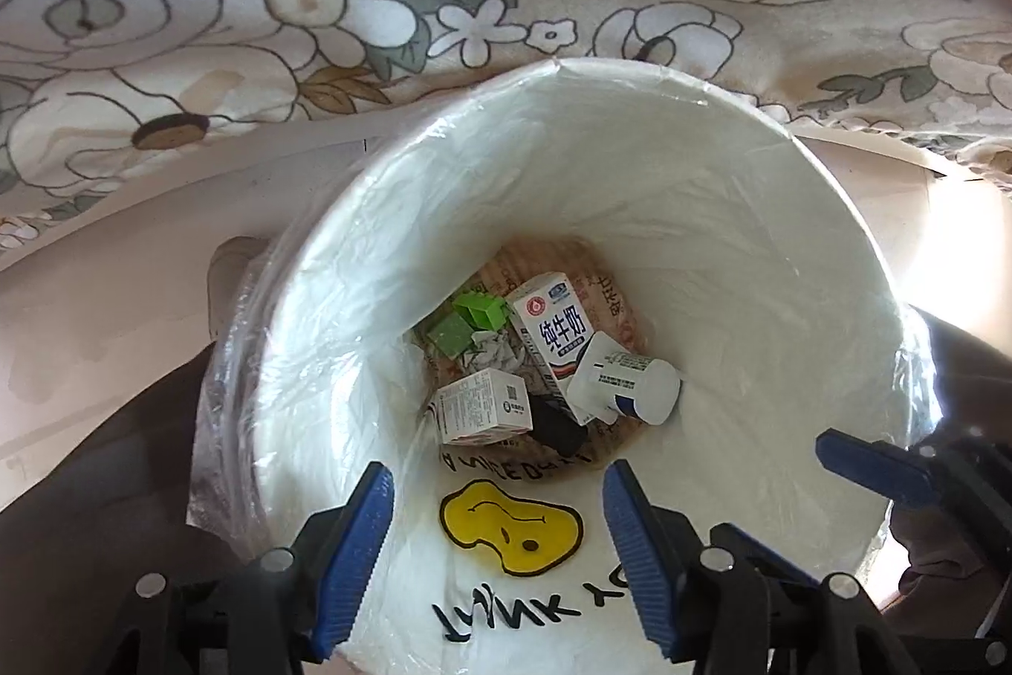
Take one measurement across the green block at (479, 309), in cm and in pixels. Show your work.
Actual size ≈ 4.3 cm
Edge pixels: (455, 307), (507, 313)
Apparent size = √((507 − 455)² + (313 − 307)²) = 52 px
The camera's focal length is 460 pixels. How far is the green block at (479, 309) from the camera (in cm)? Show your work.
Depth = focal length × actual size ÷ apparent size = 460 × 4.3 ÷ 52 = 38.0 cm
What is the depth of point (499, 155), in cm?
14.4
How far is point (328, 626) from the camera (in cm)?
7.0
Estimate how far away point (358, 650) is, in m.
0.126
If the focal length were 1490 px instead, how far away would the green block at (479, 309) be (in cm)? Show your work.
Depth = focal length × actual size ÷ apparent size = 1490 × 4.3 ÷ 52 = 123.2 cm
